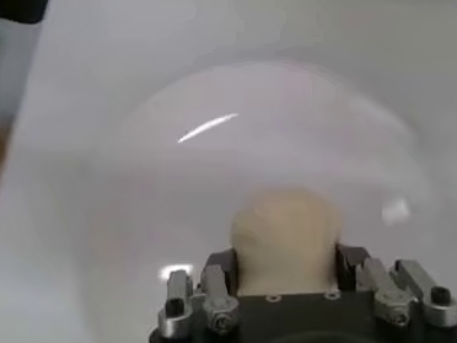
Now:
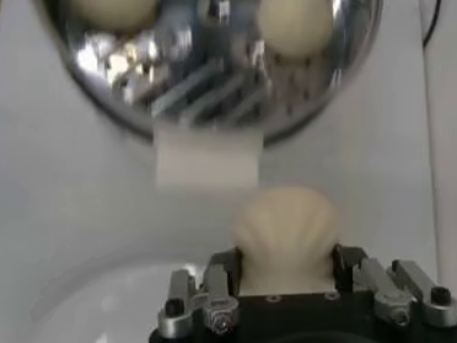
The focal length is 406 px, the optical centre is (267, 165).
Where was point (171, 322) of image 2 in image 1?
on the gripper
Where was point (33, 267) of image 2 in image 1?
[139, 56]
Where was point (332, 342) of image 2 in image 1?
on the gripper
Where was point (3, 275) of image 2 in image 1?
[103, 58]
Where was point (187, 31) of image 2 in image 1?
out of view
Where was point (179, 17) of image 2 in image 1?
out of view
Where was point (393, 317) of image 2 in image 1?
on the gripper
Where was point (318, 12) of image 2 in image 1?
out of view
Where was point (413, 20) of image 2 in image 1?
out of view
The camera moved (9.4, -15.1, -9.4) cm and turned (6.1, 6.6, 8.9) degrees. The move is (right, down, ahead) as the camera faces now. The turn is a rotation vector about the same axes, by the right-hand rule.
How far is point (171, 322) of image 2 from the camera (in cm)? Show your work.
Same point in image 1: it moves with the camera, so can't triangulate
Depth ≈ 14.1 cm
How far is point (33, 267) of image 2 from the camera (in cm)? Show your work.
Same point in image 1: (139, 56)
Lens distortion: small
Without the rotation = (139, 56) rotated by (-6.1, -6.6, -8.9) degrees = (76, 122)
Disparity in y = 122 - 267 = -145 px
Pixels from centre = 122 - 165 = -43 px
Depth = (focal length × move down - pixels from centre × move ahead) / disparity = (406 × (-15.1) - (-43) × (-9.4)) / (-145) = (-6130.6 - 404.2) / (-145) = -6534.8 / (-145) = 45.1 cm
